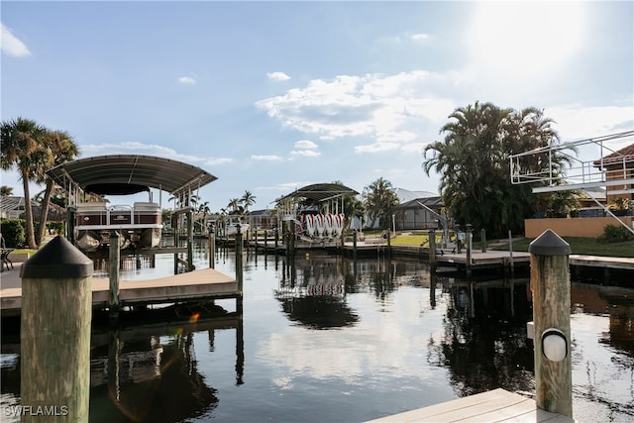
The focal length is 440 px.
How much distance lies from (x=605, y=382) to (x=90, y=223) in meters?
16.5

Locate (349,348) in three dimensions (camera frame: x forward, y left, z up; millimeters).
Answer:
(9805, -719, -3054)

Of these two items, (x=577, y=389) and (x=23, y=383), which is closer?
(x=23, y=383)

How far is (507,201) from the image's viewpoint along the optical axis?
32.7 m

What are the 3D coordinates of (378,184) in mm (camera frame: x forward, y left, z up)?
(64375, -9080, 3923)

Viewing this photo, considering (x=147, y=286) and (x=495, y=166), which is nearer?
(x=147, y=286)

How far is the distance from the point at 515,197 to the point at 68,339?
114 ft

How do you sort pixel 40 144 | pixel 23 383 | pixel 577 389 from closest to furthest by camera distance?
pixel 23 383 < pixel 577 389 < pixel 40 144

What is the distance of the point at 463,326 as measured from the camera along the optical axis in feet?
38.6

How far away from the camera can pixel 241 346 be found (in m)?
10.2

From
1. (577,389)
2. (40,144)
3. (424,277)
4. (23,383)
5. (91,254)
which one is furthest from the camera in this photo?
(40,144)

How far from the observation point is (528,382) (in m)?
7.40

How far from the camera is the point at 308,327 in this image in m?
11.9

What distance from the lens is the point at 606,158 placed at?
2480 cm

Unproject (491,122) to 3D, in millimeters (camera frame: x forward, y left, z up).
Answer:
(34719, -13830, 7052)

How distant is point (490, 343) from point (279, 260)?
2501 cm

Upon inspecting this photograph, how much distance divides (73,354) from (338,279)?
1948cm

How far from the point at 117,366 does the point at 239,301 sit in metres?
4.56

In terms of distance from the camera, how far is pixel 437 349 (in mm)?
9617

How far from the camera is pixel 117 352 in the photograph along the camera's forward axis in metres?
9.69

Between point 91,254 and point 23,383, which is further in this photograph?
point 91,254

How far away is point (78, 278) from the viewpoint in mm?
2621

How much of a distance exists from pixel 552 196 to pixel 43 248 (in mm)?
35552
